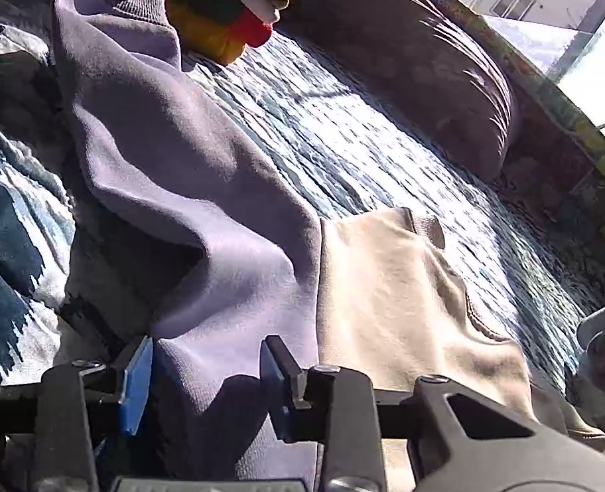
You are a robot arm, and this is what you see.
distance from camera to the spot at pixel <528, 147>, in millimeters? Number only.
1661

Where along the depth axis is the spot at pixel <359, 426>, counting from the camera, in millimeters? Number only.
78

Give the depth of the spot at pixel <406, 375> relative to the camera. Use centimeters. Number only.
24

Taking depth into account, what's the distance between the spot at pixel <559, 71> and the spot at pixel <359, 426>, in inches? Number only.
75

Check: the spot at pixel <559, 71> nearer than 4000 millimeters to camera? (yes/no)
yes

